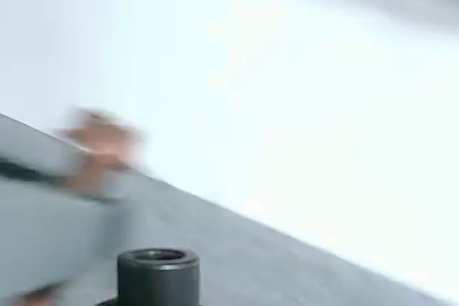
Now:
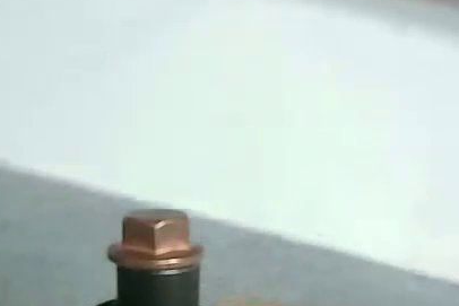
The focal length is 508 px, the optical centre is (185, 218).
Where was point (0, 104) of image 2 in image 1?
[214, 139]
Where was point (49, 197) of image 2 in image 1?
[246, 230]
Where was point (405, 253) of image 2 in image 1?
out of view
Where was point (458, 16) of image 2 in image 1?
out of view
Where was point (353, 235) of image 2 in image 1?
out of view
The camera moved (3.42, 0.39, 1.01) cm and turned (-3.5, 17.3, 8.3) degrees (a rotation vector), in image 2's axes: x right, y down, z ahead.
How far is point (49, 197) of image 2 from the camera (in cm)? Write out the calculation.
In image 1: (246, 230)
Lens distortion: small
Corrected for the turn = (246, 230) rotated by (3.5, -17.3, -8.3) degrees = (91, 201)
Shift in x = 91 - 49 = 42 px
Pixels from centre = 91 - 185 = -94 px
Depth = (focal length * move right - pixels from centre * move ahead) / shift = (508 * 3.42 - (-94) * 1.01) / 42 = (1737.36 - (-94.94)) / 42 = 1832.3 / 42 = 43.6 cm
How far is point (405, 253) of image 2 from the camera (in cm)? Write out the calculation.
In image 1: out of view, so can't triangulate
Depth ≈ 48.8 cm
